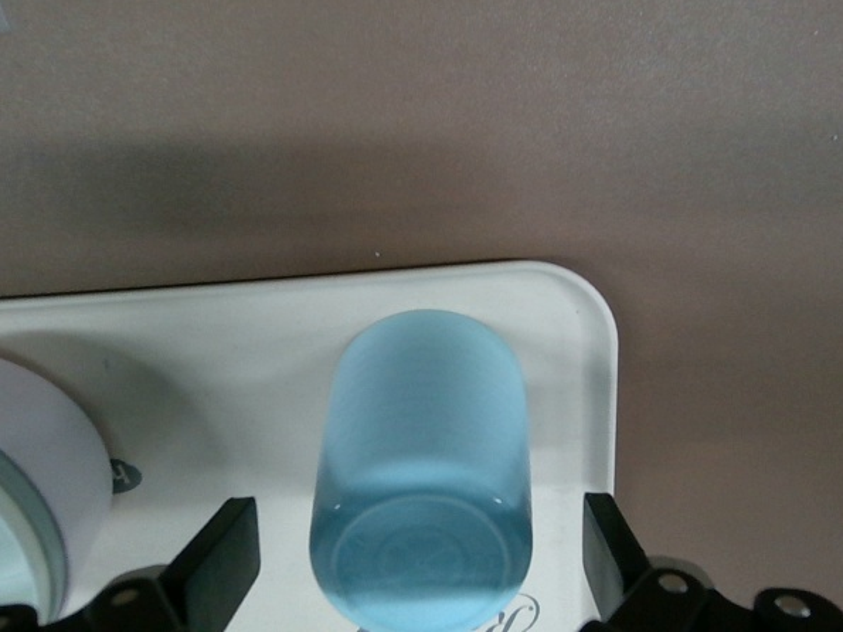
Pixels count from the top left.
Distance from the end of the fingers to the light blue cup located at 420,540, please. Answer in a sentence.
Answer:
The light blue cup located at 420,540 is located 3.7 cm from the end effector's fingertips.
